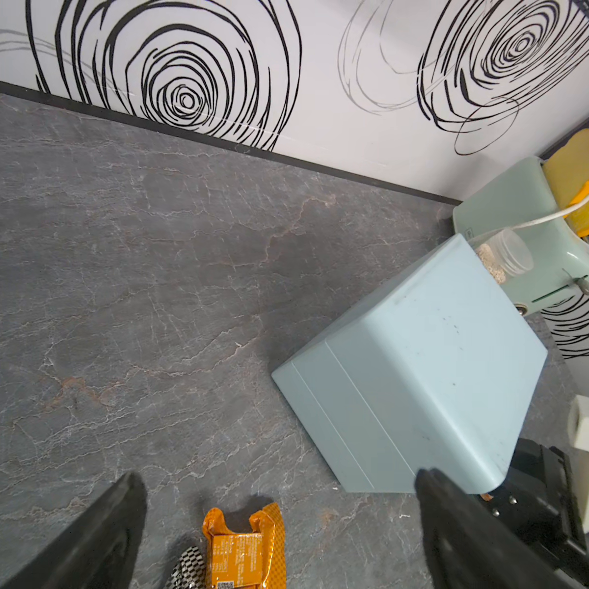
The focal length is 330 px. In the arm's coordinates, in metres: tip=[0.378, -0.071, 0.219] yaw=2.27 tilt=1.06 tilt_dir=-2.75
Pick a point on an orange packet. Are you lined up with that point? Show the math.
Orange packet: at (243, 548)
Spot straight below the gripper: (154, 492)
Error right in the picture ~ 0.069 m
Error up in the picture ~ -0.036 m
Picture right, in the arm's axes = (cos(yaw), sin(yaw)) = (cos(2.27), sin(2.27)) = (-0.644, 0.765)
Picture up, in the arm's axes = (-sin(yaw), cos(yaw)) = (-0.765, -0.644)
Move = error right * picture right + error up * picture up = 0.069 * (-0.644, 0.765) + (-0.036) * (-0.765, -0.644) = (-0.017, 0.076) m
Goal = tip + move = (0.378, -0.071) + (-0.017, 0.076) = (0.361, 0.005) m
Distance to move = sqrt((-0.017)**2 + 0.076**2) = 0.078 m
Lined up (within 0.02 m)? 0.078 >= 0.02, so no
